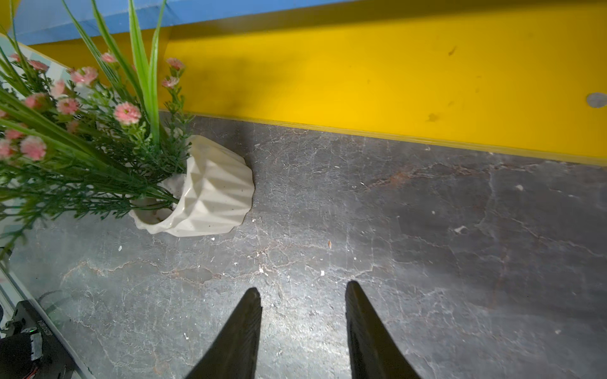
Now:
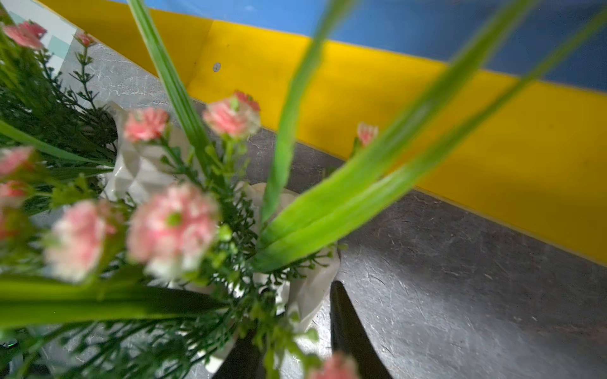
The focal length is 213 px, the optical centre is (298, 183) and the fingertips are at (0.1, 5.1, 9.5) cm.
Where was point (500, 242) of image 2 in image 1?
[341, 144]
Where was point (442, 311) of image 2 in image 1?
[314, 197]
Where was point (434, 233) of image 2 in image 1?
[306, 150]
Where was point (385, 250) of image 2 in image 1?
[280, 171]
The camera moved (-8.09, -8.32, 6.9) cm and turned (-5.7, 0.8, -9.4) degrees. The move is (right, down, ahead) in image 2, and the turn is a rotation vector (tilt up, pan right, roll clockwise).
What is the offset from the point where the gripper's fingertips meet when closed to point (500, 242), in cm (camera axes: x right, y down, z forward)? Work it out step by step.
In image 1: (341, 144)
Lens distortion: small
With the camera's turn undone = (341, 144) rotated by (5.7, -0.8, 9.4) degrees = (346, 129)
Disparity in x = 346 - 500 = -154 px
Pixels from centre = 346 - 298 = 48 px
Depth = (focal length * move right - pixels from centre * move ahead) / disparity = (213 * (-8.09) - 48 * 6.9) / (-154) = (-1723.17 - 331.2) / (-154) = -2054.37 / (-154) = 13.3 cm
Right of the camera: about 12.7 cm
Down from the camera: about 3.5 cm
From the fingertips = (right, down, depth) - fingertips = (12.7, 3.5, 13.3) - (0.1, 5.1, 9.5) = (12.6, -1.6, 3.8) cm
Between the fingers? no
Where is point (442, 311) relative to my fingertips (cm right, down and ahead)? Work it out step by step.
In image 1: (314, 197)
Lens distortion: small
With the camera's turn undone = (314, 197) rotated by (5.7, -0.8, 9.4) degrees = (310, 178)
Disparity in y = 178 - 311 = -133 px
Pixels from centre = 178 - 183 = -5 px
Depth = (focal length * move down - pixels from centre * move ahead) / disparity = (213 * (-8.32) - (-5) * 6.9) / (-133) = (-1772.16 - (-34.5)) / (-133) = -1737.66 / (-133) = 13.1 cm
Right of the camera: about 8.9 cm
Down from the camera: about 7.4 cm
From the fingertips = (right, down, depth) - fingertips = (8.9, 7.4, 13.1) - (0.1, 5.1, 9.5) = (8.8, 2.3, 3.6) cm
Between the fingers? no
